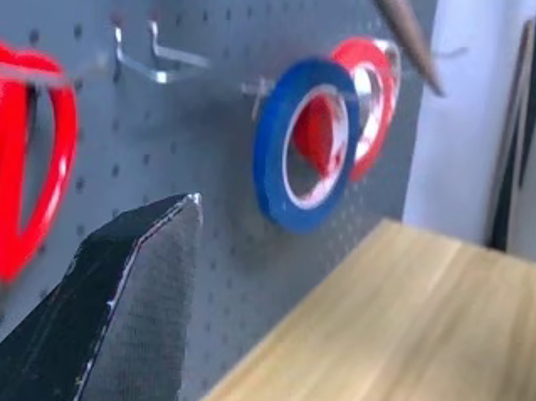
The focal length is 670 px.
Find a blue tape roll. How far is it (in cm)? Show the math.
Position in the image: (308, 79)
Endpoints: (285, 228), (324, 60)
Size in pixels = √((324 − 285)² + (228 − 60)²) = 172 px
Actual size ≈ 11.6 cm
Distance from the camera = focal length × actual size / size in pixels = 670 × 11.6 / 172 = 45.2 cm
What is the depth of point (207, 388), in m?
0.471
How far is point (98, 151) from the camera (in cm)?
30.9
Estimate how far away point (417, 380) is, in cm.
51.6
